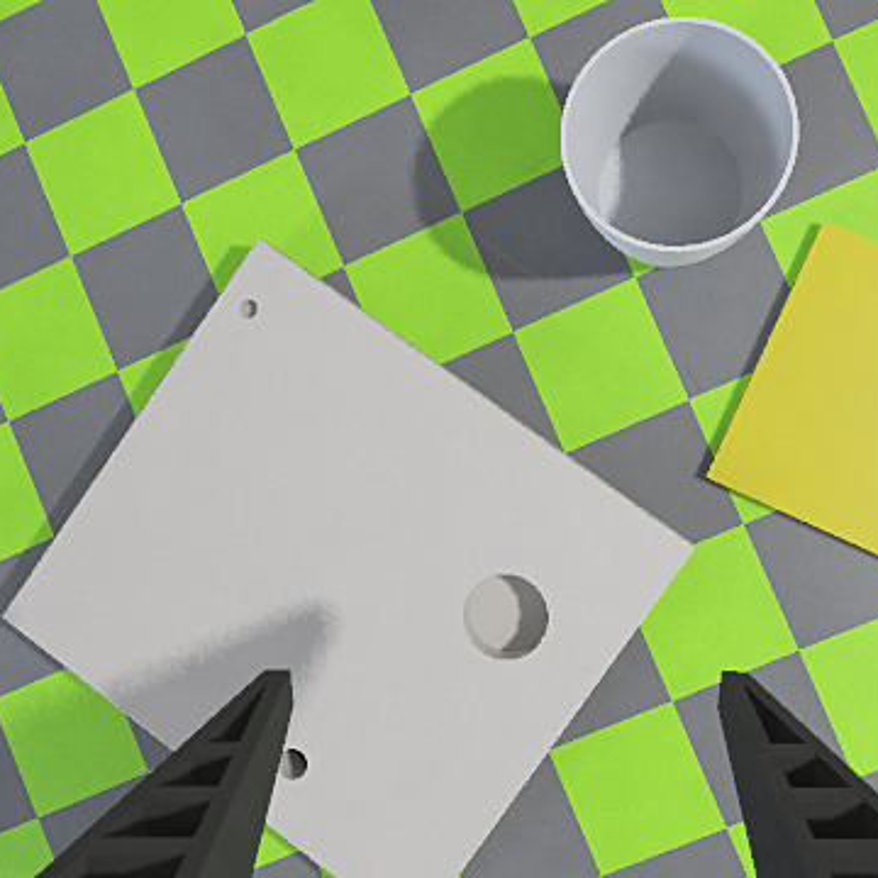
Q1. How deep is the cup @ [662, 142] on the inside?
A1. ~43 millimetres

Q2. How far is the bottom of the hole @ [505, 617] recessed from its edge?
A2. ~9 millimetres

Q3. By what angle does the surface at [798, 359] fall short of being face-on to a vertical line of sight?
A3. ~0 deg

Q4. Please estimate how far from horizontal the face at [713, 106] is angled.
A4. ~81 deg

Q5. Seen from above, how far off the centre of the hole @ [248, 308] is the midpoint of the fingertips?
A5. ~98 millimetres

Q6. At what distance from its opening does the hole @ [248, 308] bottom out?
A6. ~3 millimetres

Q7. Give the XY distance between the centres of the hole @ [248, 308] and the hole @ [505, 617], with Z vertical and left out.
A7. ~94 millimetres

